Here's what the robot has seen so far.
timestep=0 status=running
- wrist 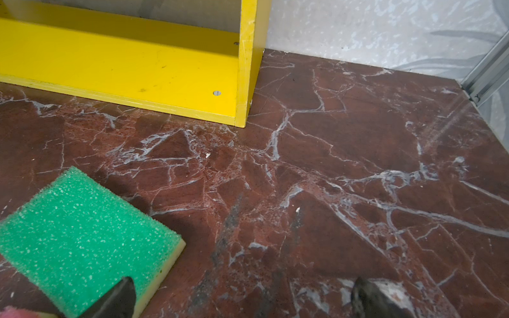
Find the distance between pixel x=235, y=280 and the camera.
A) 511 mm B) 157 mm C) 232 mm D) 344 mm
B

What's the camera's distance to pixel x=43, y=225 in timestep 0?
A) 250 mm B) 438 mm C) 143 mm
C

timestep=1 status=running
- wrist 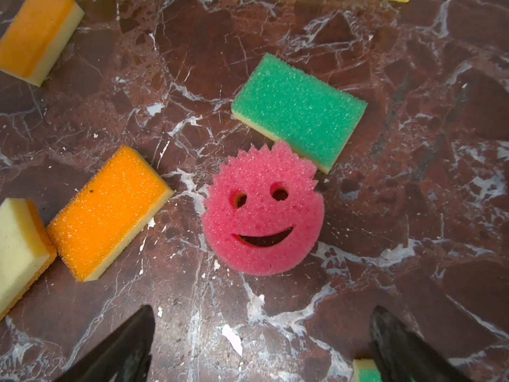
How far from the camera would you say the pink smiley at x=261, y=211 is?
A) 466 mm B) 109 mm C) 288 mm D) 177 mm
D

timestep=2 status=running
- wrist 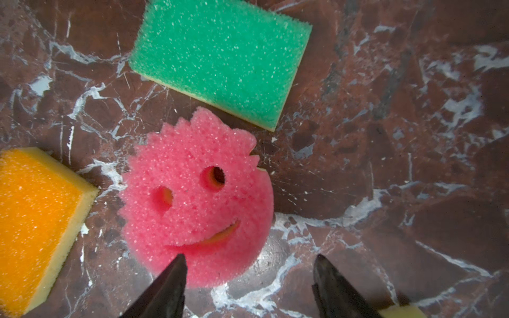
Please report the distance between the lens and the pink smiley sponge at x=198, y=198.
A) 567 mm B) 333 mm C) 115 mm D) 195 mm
C

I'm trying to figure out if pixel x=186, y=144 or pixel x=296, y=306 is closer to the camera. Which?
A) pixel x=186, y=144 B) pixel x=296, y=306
A

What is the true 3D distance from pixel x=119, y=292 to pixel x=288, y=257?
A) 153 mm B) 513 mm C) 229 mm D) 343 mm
A

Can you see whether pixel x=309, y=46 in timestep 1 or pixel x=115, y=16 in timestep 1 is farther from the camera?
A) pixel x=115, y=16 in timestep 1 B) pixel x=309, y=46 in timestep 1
A

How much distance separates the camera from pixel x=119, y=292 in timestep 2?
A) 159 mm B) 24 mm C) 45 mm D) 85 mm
A

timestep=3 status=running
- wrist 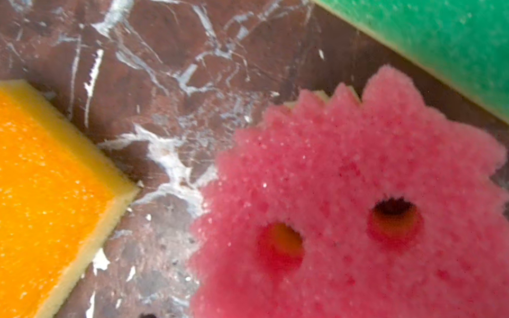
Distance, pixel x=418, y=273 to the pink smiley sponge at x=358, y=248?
18 mm

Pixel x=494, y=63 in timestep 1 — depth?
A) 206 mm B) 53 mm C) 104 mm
A

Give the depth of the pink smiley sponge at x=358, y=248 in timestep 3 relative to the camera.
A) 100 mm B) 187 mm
A

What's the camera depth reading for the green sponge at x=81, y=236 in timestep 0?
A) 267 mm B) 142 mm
B

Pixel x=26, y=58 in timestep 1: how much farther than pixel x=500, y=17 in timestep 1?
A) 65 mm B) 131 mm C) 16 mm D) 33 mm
A

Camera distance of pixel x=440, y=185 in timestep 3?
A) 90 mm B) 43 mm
A

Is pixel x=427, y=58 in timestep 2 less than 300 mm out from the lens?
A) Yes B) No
A

